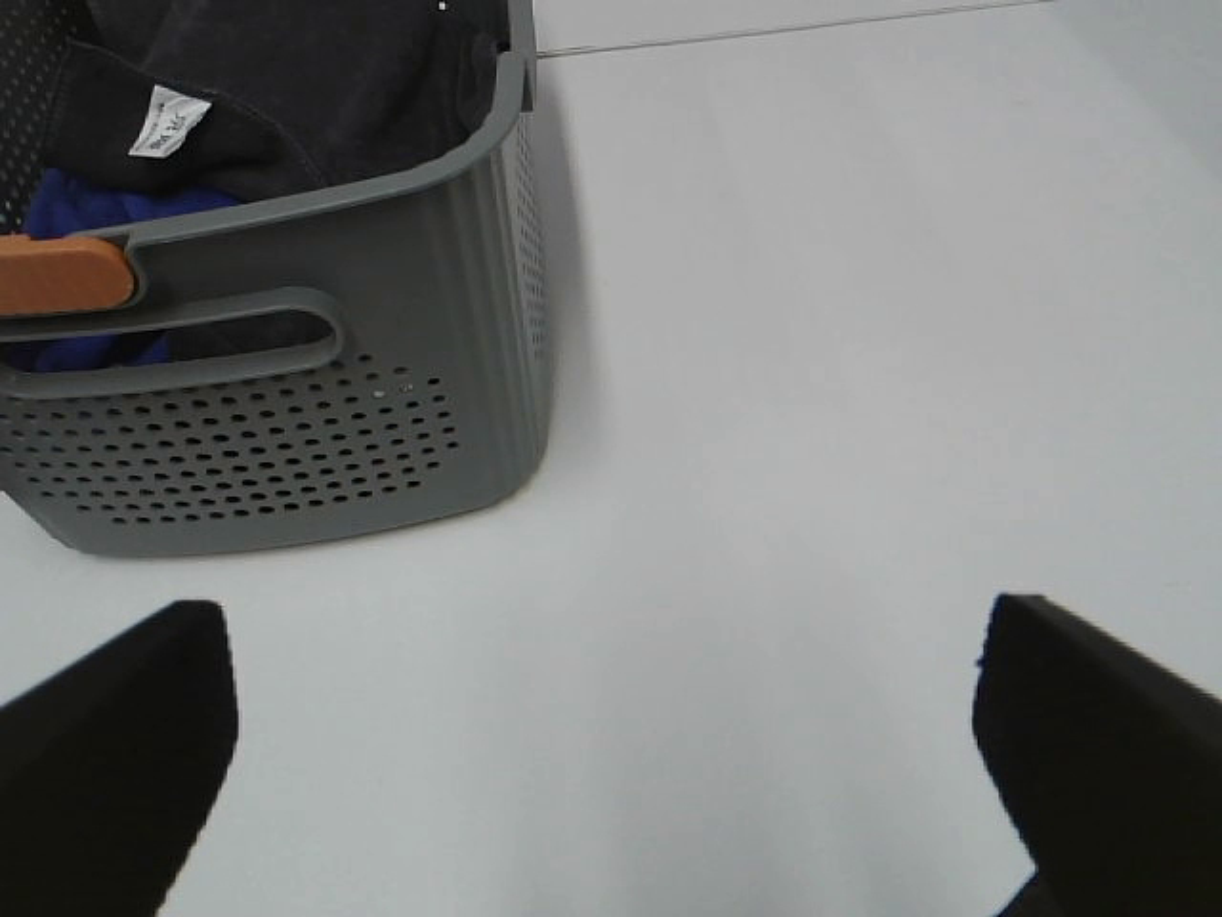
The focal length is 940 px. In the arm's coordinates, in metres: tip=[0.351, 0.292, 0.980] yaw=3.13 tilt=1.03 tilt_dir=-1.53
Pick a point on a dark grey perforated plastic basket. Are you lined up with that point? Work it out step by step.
Dark grey perforated plastic basket: at (285, 440)
Where the gripper would land if lowered vertically: below the image
Error right in the image ~ -0.133 m
Error up in the image ~ 0.169 m
Image right, in the arm's axes = (cos(yaw), sin(yaw)) = (cos(3.13), sin(3.13)) = (-1.000, 0.012)
Image up, in the arm's axes = (-sin(yaw), cos(yaw)) = (-0.012, -1.000)
Move = error right * image right + error up * image up = -0.133 * (-1.000, 0.012) + 0.169 * (-0.012, -1.000) = (0.131, -0.171) m
Goal = tip + move = (0.351, 0.292) + (0.131, -0.171) = (0.482, 0.121) m
Length of the move = sqrt(0.131**2 + (-0.171)**2) = 0.215 m
Lined up (within 0.02 m)? 0.215 >= 0.02, so no
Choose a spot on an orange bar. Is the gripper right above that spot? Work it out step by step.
Orange bar: at (67, 277)
Where the gripper would land if lowered vertically: below the image
Error right in the image ~ -0.162 m
Error up in the image ~ 0.156 m
Image right, in the arm's axes = (cos(yaw), sin(yaw)) = (cos(3.13), sin(3.13)) = (-1.000, 0.012)
Image up, in the arm's axes = (-sin(yaw), cos(yaw)) = (-0.012, -1.000)
Move = error right * image right + error up * image up = -0.162 * (-1.000, 0.012) + 0.156 * (-0.012, -1.000) = (0.160, -0.158) m
Goal = tip + move = (0.351, 0.292) + (0.160, -0.158) = (0.511, 0.134) m
Length of the move = sqrt(0.160**2 + (-0.158)**2) = 0.225 m
Lined up (within 0.02 m)? 0.225 >= 0.02, so no
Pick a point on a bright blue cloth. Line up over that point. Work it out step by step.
Bright blue cloth: at (79, 213)
Where the gripper would land if lowered vertically: below the image
Error right in the image ~ -0.263 m
Error up in the image ~ 0.311 m
Image right, in the arm's axes = (cos(yaw), sin(yaw)) = (cos(3.13), sin(3.13)) = (-1.000, 0.012)
Image up, in the arm's axes = (-sin(yaw), cos(yaw)) = (-0.012, -1.000)
Move = error right * image right + error up * image up = -0.263 * (-1.000, 0.012) + 0.311 * (-0.012, -1.000) = (0.259, -0.314) m
Goal = tip + move = (0.351, 0.292) + (0.259, -0.314) = (0.610, -0.022) m
Length of the move = sqrt(0.259**2 + (-0.314)**2) = 0.407 m
Already lined up (within 0.02 m)? 0.407 >= 0.02, so no
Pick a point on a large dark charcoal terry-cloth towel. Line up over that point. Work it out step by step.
Large dark charcoal terry-cloth towel: at (306, 94)
Where the gripper would land if lowered vertically: below the image
Error right in the image ~ -0.156 m
Error up in the image ~ 0.368 m
Image right, in the arm's axes = (cos(yaw), sin(yaw)) = (cos(3.13), sin(3.13)) = (-1.000, 0.012)
Image up, in the arm's axes = (-sin(yaw), cos(yaw)) = (-0.012, -1.000)
Move = error right * image right + error up * image up = -0.156 * (-1.000, 0.012) + 0.368 * (-0.012, -1.000) = (0.152, -0.370) m
Goal = tip + move = (0.351, 0.292) + (0.152, -0.370) = (0.503, -0.078) m
Length of the move = sqrt(0.152**2 + (-0.370)**2) = 0.400 m
Already lined up (within 0.02 m)? 0.400 >= 0.02, so no
